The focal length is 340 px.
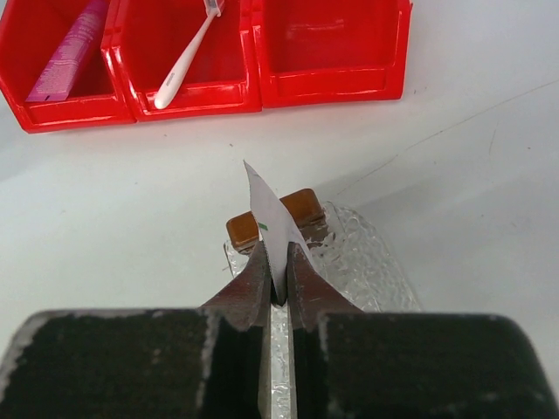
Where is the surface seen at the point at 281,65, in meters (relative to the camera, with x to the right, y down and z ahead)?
(-0.002, -0.149, 0.347)

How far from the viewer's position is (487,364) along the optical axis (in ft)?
0.104

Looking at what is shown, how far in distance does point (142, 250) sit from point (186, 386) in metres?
0.298

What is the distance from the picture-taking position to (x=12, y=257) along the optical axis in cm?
32.5

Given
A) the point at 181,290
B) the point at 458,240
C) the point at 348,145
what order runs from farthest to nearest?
the point at 348,145, the point at 181,290, the point at 458,240

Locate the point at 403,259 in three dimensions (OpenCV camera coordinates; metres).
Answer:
(0.095, 0.038, 0.270)

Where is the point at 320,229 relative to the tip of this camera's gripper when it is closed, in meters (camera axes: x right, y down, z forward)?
(0.025, -0.006, 0.073)

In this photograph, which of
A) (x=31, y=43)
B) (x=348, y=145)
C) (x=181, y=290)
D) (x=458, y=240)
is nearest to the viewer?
(x=458, y=240)

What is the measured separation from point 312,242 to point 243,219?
0.170 feet

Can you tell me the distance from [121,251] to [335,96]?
0.773 ft

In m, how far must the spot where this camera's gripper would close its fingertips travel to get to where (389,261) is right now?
0.150

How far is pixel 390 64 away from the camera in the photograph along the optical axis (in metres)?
0.276

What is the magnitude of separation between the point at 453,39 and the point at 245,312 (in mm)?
363

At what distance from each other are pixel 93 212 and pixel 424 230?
0.303 meters

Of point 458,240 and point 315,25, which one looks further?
point 315,25

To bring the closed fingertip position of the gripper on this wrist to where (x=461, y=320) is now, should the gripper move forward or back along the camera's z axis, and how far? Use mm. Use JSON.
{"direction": "back", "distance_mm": 115}

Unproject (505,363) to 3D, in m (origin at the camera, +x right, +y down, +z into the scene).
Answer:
(0.021, 0.014, 0.032)

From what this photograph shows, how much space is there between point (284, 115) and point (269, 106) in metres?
0.030

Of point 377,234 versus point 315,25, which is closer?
point 377,234

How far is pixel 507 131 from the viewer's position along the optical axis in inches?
11.48

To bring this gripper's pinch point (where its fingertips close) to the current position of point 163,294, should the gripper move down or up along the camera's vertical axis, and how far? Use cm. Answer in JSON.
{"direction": "down", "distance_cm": 5.4}

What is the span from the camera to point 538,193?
0.888 feet

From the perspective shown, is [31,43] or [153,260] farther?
[31,43]

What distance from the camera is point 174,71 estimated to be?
0.303m

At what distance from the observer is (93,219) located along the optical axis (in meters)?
0.325

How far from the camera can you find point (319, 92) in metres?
0.293

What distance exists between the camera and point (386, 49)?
0.961ft
